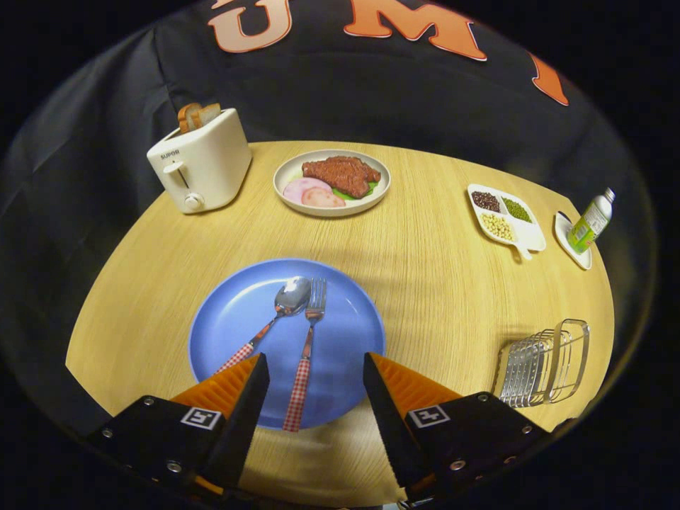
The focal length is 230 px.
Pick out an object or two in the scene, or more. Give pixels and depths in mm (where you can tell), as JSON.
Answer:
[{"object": "round wooden table", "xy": [423, 234], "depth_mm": 329}, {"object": "blue plate", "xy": [225, 319], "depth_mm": 236}, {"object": "small white dish", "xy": [569, 244]}]

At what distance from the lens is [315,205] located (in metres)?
0.35

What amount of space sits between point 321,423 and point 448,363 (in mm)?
151

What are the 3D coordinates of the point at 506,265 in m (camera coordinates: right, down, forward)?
(0.255, 0.015, 0.286)

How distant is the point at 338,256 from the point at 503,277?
24.4 centimetres

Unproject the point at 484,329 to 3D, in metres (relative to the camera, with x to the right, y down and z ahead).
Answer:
(0.181, 0.101, 0.230)

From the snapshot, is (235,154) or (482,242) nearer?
(482,242)

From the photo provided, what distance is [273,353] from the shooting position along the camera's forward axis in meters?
0.22

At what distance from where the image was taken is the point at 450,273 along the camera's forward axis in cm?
28.3

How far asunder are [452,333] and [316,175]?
1.157 ft

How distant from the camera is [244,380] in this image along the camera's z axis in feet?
0.32

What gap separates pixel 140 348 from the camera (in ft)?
0.68

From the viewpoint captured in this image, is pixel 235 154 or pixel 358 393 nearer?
pixel 358 393

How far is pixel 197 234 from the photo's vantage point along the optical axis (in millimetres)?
334

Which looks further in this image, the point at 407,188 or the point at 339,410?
the point at 407,188

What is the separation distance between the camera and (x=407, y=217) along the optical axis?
0.35 meters

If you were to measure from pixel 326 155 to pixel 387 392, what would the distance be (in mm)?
472

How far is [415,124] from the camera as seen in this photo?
0.49m
